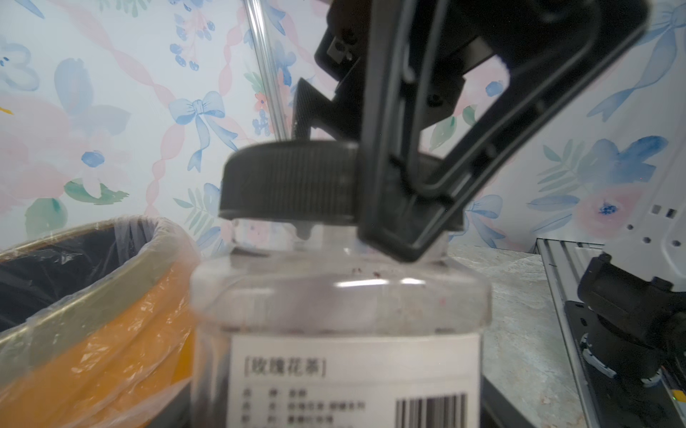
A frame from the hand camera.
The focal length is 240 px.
Distance from pixel (172,123) to pixel (150,60) (centimeters)?
Answer:
12.0 cm
how much further back is pixel (150,60) compared to pixel (604,293)
I need it in centimeters.
Answer:
22.6 cm
Of the two, pixel (172,123) and pixel (102,252), which is closest to the camera?
Answer:
pixel (102,252)
Kindly provide the distance between pixel (72,258) and pixel (102,252). I need it in centimeters.
Answer:
2.9 cm
does pixel (571,178) sit closer to the lens than pixel (72,258) does
Return a boolean.
Answer:
false
